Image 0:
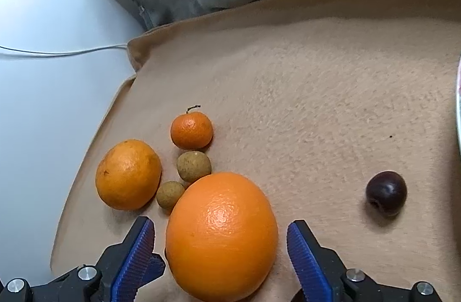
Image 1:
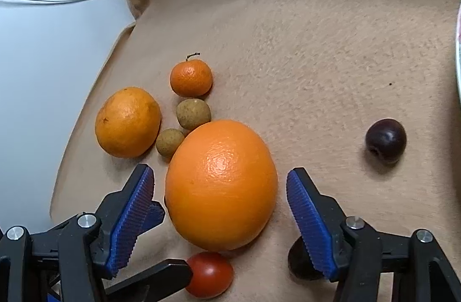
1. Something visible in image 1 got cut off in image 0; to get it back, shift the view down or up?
down
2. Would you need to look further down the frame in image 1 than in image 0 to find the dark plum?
no
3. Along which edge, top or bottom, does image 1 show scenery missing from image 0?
bottom
